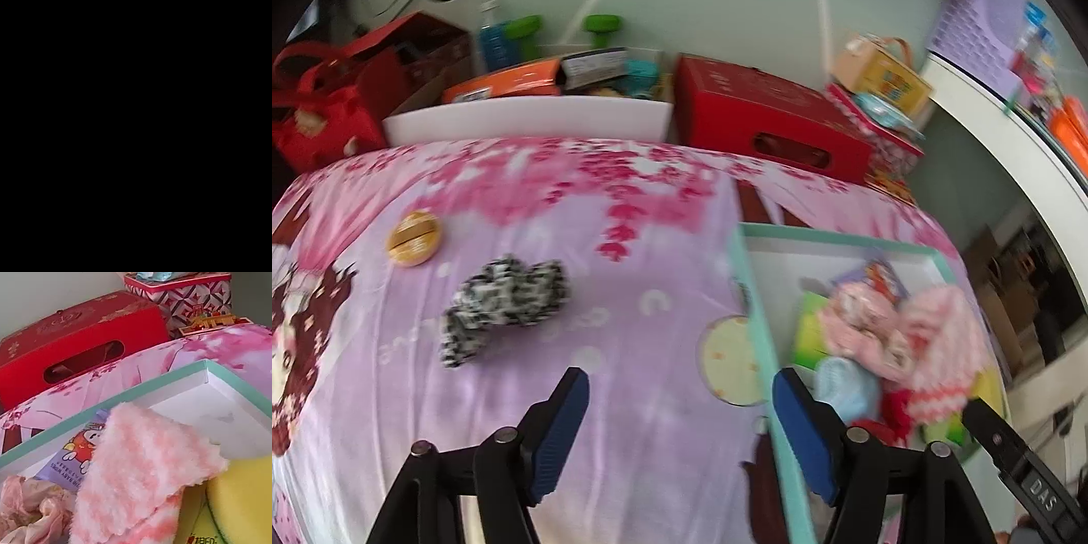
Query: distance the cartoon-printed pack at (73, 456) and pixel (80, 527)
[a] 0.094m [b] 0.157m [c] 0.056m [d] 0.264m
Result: [a]
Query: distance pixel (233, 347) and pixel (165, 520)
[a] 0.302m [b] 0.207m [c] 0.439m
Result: [a]
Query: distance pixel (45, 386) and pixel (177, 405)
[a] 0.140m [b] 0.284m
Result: [b]
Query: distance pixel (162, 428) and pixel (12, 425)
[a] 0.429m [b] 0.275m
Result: [b]
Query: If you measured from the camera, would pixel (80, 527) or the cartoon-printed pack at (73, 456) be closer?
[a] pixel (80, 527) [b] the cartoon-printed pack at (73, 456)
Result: [a]
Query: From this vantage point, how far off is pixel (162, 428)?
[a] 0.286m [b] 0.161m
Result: [b]
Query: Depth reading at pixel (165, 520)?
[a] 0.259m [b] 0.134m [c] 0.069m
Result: [b]
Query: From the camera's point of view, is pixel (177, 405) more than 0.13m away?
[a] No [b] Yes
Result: [b]
